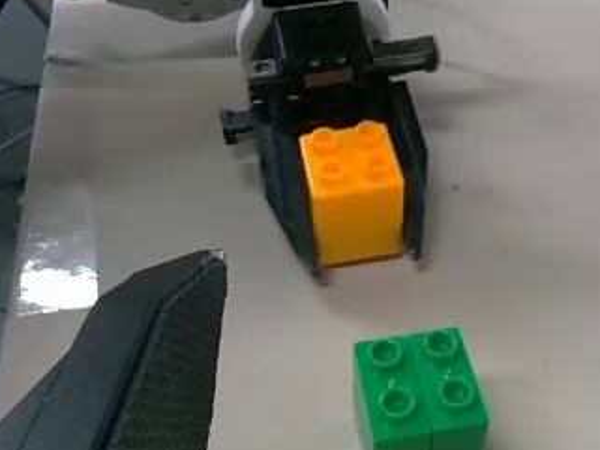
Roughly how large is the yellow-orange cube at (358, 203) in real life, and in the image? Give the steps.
True size ~ 4.6 cm
Edges: (346, 129), (367, 257)
Apparent size = sqrt((367 - 346)**2 + (257 - 129)**2) = 130 px
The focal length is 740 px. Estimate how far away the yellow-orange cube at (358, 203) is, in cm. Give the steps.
Distance = focal length * true size / apparent size = 740 * 4.6 / 130 = 26.2 cm
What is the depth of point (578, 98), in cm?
34.6
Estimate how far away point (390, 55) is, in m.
0.29
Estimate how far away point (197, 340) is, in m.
0.09
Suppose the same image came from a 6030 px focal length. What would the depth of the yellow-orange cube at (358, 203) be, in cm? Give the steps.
Distance = focal length * true size / apparent size = 6030 * 4.6 / 130 = 213.4 cm
